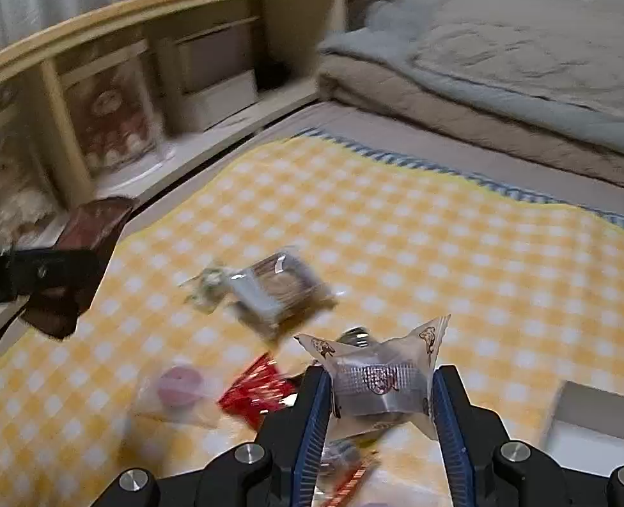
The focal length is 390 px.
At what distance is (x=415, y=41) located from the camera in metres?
0.73

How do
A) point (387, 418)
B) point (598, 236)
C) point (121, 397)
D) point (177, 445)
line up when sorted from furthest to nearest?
point (598, 236), point (121, 397), point (177, 445), point (387, 418)

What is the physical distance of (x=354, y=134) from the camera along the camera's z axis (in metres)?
0.70

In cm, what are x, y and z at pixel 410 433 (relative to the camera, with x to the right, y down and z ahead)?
(7.0, 13.5, 26.4)

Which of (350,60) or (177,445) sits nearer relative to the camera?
(177,445)

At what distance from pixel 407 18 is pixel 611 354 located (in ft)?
2.83

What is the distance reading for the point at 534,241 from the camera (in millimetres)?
407

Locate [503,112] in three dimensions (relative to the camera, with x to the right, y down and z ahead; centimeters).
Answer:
(33.6, -26.3, 61.7)

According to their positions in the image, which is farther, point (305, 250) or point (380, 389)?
point (305, 250)

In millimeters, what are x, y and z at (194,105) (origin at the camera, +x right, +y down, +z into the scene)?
(-229, -276, 679)

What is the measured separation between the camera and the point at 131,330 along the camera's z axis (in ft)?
1.17

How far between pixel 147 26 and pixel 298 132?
372mm

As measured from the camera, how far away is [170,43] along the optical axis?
62.4 cm

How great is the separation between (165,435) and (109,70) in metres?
0.56

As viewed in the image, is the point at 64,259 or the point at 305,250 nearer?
the point at 64,259

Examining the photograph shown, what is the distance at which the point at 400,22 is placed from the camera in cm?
80.9

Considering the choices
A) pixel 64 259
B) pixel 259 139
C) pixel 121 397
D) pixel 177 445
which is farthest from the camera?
pixel 259 139

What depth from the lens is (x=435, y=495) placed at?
0.22 metres

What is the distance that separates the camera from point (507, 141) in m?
0.63

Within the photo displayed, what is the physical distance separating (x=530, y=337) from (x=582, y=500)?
300 mm

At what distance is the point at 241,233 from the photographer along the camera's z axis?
0.47 metres

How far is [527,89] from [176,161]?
0.64m

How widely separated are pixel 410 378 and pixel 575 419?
0.721 ft
